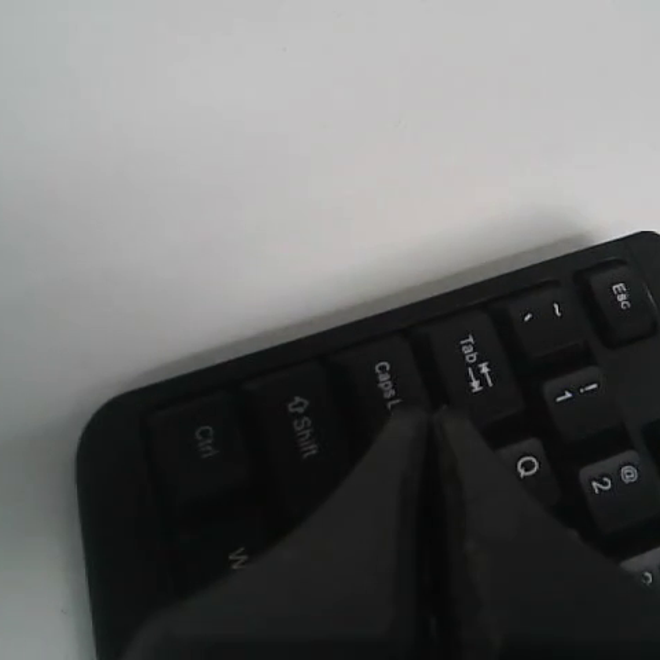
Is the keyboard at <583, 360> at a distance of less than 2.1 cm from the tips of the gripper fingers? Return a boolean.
false

